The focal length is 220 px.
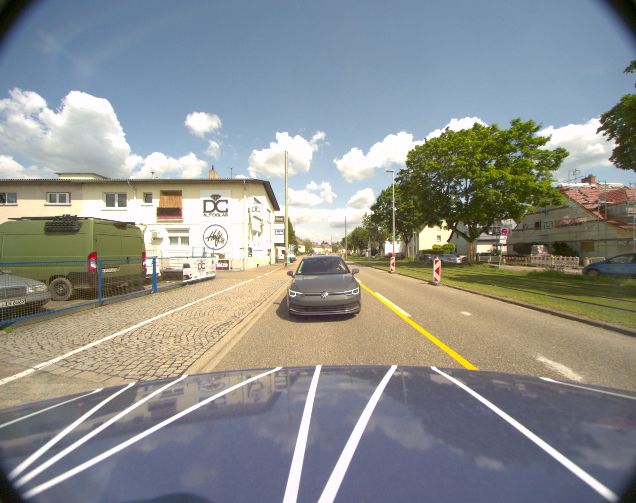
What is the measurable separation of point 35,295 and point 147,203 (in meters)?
16.6

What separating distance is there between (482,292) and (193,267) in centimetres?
1241

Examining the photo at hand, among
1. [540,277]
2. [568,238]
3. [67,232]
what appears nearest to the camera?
[67,232]

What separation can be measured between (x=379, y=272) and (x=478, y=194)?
11123mm

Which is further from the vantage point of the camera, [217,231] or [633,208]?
[633,208]

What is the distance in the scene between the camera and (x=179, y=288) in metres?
9.79

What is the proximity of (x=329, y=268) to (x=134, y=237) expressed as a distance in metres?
7.31

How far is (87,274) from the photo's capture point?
6500 millimetres

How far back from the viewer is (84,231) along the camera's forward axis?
6.66 metres

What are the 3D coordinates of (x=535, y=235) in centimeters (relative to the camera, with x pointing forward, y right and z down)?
(3021, 2926, -245)

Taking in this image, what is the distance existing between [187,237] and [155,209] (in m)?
3.35

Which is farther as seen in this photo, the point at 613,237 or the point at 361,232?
the point at 361,232

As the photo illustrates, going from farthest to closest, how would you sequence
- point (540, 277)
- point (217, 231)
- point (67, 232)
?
point (217, 231), point (540, 277), point (67, 232)

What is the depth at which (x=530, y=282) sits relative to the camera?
12.1 meters

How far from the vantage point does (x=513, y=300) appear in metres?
7.36

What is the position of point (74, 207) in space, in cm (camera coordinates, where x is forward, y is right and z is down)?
(1795, -1967, -372)

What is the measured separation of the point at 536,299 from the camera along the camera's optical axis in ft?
25.5

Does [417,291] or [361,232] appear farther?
[361,232]

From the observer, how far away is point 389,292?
8.82 m

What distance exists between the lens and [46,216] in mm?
17944

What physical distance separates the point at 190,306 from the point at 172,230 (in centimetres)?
1410

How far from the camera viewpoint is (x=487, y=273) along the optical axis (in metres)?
17.0

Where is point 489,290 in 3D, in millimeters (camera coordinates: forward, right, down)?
(9448, 7194, 1551)
